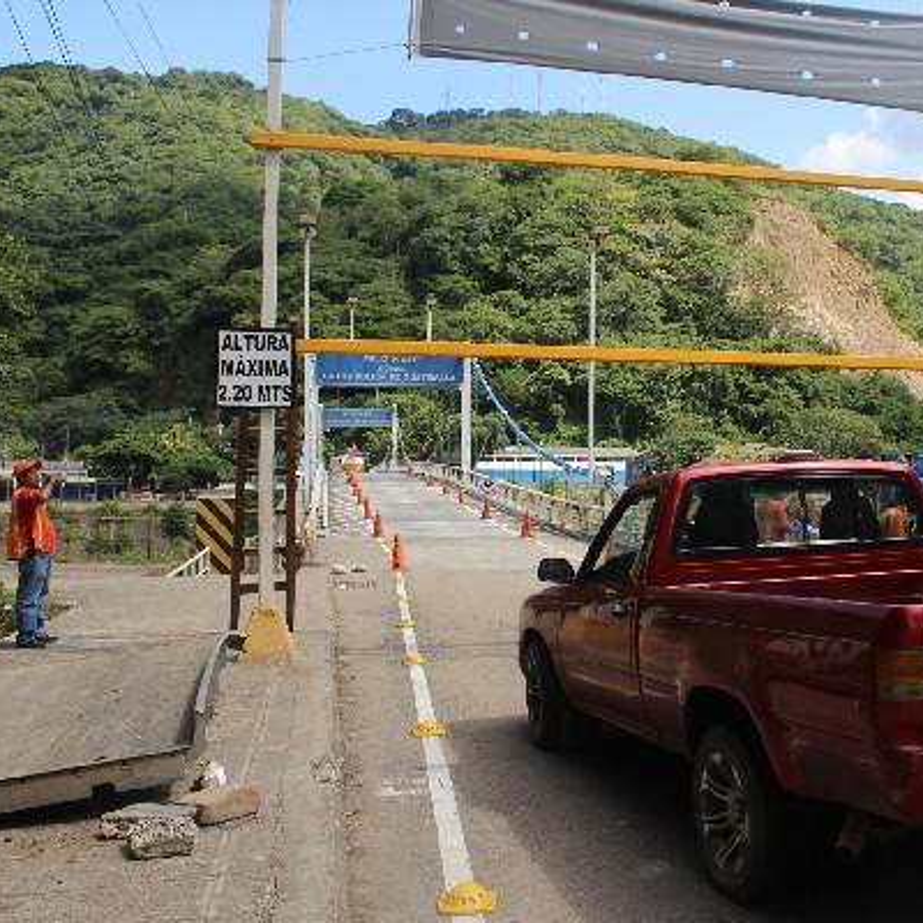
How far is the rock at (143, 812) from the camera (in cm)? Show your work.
Endpoints: (97, 835), (194, 808)
Physical size ≈ 43.5 cm
Size in the image = √((194 - 97)² + (835 - 808)²) = 101 px
Focal length ≈ 1260 px
Distance from the camera = focal length × physical size / size in the image = 1260 × 43.5 / 101 = 542.7 cm
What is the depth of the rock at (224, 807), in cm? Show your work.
Endpoints: (178, 802), (255, 786)
Physical size ≈ 35.1 cm
Size in the image = √((255 - 178)² + (802 - 786)²) = 79 px
Distance from the camera = focal length × physical size / size in the image = 1260 × 35.1 / 79 = 559.8 cm
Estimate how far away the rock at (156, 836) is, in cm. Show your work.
Endpoints: (125, 840), (196, 836)
Physical size ≈ 29.0 cm
Size in the image = √((196 - 125)² + (840 - 836)²) = 71 px
Distance from the camera = focal length × physical size / size in the image = 1260 × 29.0 / 71 = 514.6 cm
